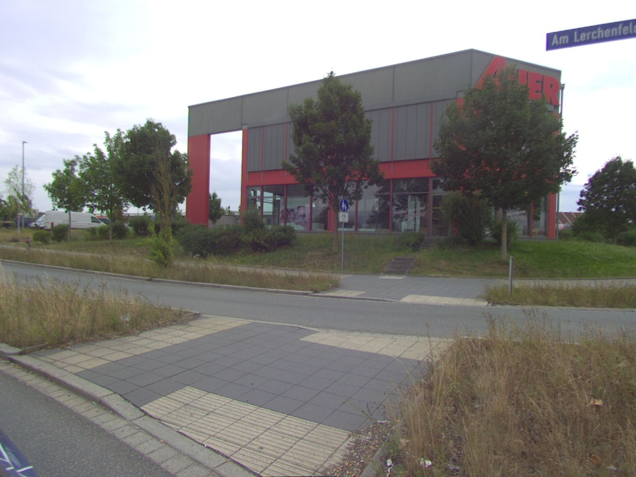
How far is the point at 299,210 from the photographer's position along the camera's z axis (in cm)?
2965

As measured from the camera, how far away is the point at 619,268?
17.2m

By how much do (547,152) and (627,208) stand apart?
33046mm

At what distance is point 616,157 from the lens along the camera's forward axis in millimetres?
40241

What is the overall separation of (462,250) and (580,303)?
10030 millimetres

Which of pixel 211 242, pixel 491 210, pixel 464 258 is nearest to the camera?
pixel 464 258

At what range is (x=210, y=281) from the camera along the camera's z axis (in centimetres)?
1312

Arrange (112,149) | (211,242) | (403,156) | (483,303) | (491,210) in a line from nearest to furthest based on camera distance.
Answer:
1. (483,303)
2. (491,210)
3. (211,242)
4. (403,156)
5. (112,149)

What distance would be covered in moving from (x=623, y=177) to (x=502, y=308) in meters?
39.6

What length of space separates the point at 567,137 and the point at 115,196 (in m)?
27.0

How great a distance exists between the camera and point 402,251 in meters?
20.5

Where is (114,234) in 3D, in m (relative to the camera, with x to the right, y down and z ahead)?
(-17.39, -0.31, 33.31)

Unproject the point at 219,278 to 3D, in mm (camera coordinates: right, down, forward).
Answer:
(-3277, 1293, 13106)

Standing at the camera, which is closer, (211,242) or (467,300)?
(467,300)

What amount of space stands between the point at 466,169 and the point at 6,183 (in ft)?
124

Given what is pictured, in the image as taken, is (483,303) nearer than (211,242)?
Yes

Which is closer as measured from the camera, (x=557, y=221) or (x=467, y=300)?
(x=467, y=300)

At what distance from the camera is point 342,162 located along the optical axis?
64.9 ft

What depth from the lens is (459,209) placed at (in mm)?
20626

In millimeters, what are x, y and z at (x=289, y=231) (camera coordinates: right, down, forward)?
(-1636, -390, 22862)

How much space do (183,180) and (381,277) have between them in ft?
53.2

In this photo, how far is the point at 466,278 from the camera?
15.0 meters

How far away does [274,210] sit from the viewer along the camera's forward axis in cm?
3275
